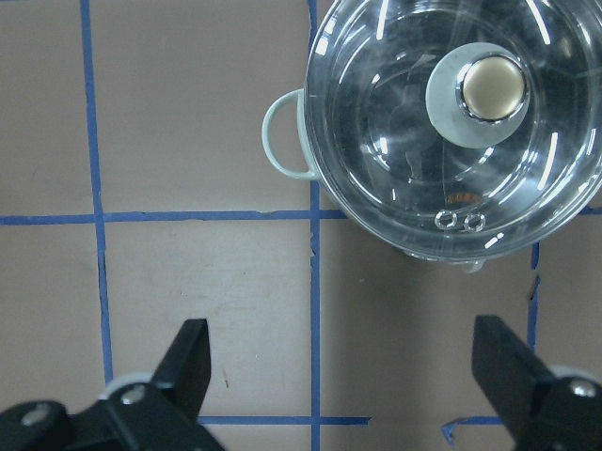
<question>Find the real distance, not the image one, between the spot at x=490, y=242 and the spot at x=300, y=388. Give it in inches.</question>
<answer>About 10.6 in, straight-line.</answer>
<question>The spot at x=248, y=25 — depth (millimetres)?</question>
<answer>Around 467 mm.</answer>
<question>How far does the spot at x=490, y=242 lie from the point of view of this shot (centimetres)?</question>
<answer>Somewhere near 33.4 cm.</answer>
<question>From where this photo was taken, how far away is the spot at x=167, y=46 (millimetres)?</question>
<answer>Around 468 mm.</answer>
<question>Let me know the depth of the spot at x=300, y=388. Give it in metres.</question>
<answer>0.484 m, roughly.</answer>
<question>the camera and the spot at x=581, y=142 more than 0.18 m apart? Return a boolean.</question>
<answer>True</answer>
